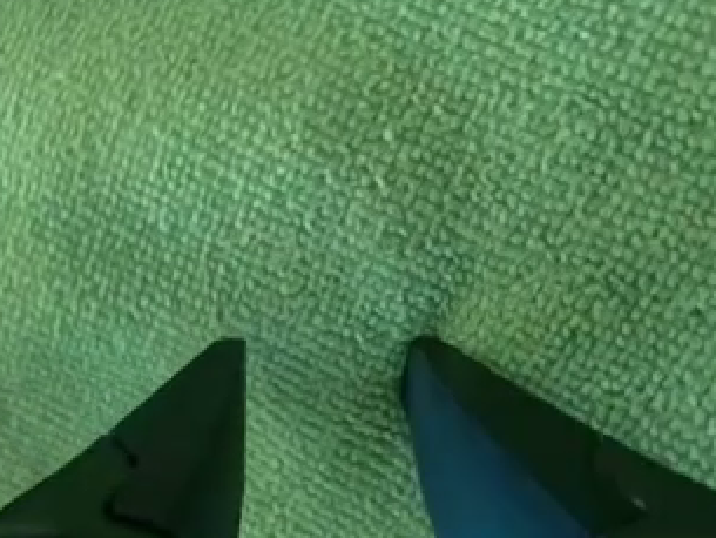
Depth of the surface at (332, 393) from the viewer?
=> about 11 cm
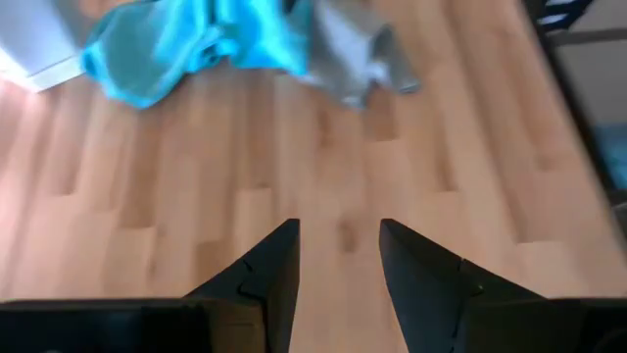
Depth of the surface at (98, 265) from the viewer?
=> about 31 cm
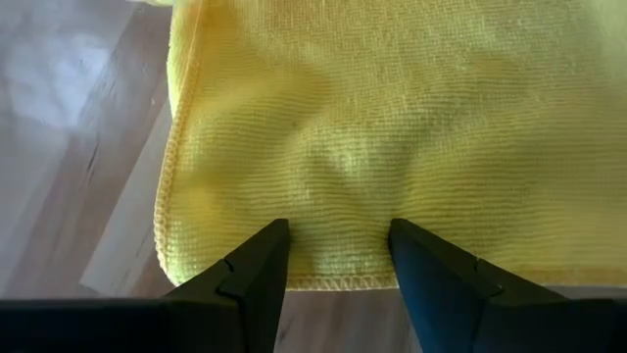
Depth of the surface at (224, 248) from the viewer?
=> about 10 cm
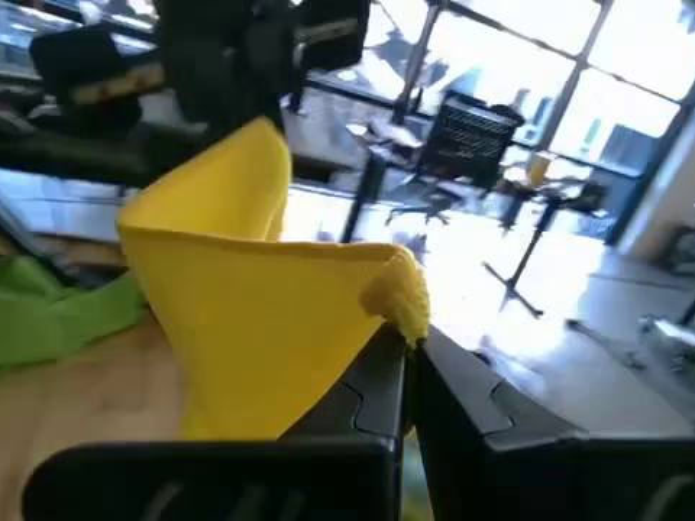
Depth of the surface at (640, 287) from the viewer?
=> about 447 cm
